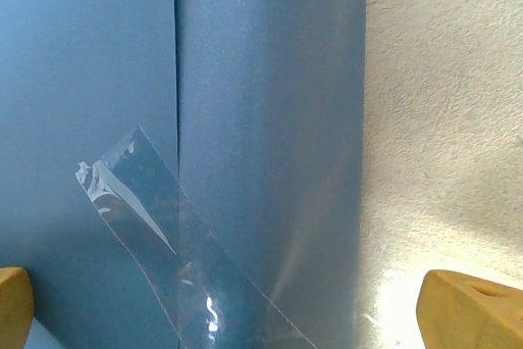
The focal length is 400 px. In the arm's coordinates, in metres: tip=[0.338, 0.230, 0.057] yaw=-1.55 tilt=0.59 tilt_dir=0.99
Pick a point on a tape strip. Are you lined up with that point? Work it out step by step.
Tape strip: pixel (244, 345)
Spot straight below the gripper: (225, 288)
Error right in the image: about 0.012 m
Error up in the image: about -0.002 m
Image right, in the arm's axes = (cos(yaw), sin(yaw)) = (cos(-1.55), sin(-1.55)) = (0.021, -1.000)
Image up, in the arm's axes = (-sin(yaw), cos(yaw)) = (1.000, 0.021)
Move = error right * image right + error up * image up = 0.012 * (0.021, -1.000) + (-0.002) * (1.000, 0.021) = (-0.002, -0.012) m
Target = tip + move = (0.338, 0.230) + (-0.002, -0.012) = (0.336, 0.218) m
Length of the move = sqrt((-0.002)^2 + (-0.012)^2) = 0.012 m
Lined up (within 0.02 m)? 0.012 < 0.02, so yes
